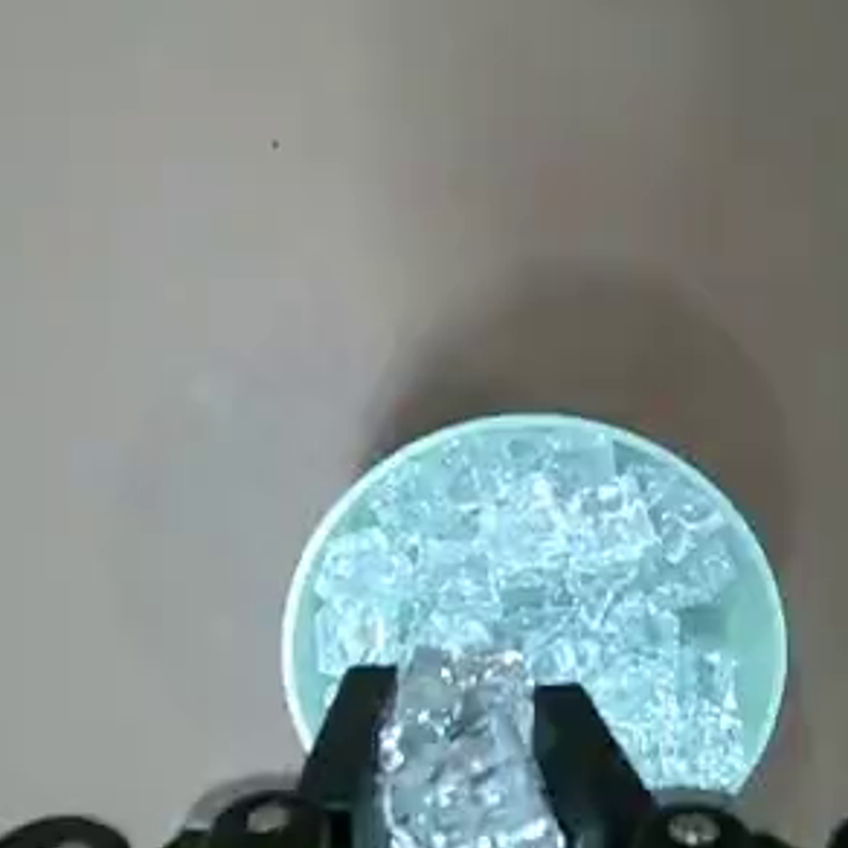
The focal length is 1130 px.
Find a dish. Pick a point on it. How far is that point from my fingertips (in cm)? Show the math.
Where the fingertips would meet: pixel (479, 730), depth ≈ 15.6 cm
Dish: pixel (538, 596), depth ≈ 31.3 cm
Forward = object depth - fingertip depth = 31.3 - 15.6 = 15.7 cm
Right of the fingertips ≈ 0.8 cm
Down from the fingertips ≈ 1.4 cm
Total distance = √(forward² + right² + down²) = √(15.7² + 0.8² + 1.4²) = 15.8 cm
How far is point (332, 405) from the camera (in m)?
0.343
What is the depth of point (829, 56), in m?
0.326
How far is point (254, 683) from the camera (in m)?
0.358
